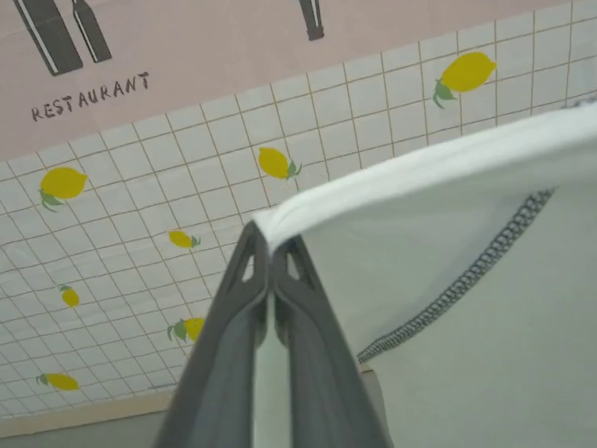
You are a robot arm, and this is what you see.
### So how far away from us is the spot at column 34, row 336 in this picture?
In this image, the depth of the spot at column 34, row 336 is roughly 68.8 centimetres.

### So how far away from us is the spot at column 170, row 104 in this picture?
In this image, the depth of the spot at column 170, row 104 is roughly 50.3 centimetres.

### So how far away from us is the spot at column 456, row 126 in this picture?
In this image, the depth of the spot at column 456, row 126 is roughly 57.0 centimetres.

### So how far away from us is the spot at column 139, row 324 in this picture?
In this image, the depth of the spot at column 139, row 324 is roughly 70.1 centimetres.

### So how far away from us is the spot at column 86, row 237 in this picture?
In this image, the depth of the spot at column 86, row 237 is roughly 59.2 centimetres.

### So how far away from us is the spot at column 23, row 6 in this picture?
In this image, the depth of the spot at column 23, row 6 is roughly 41.8 centimetres.

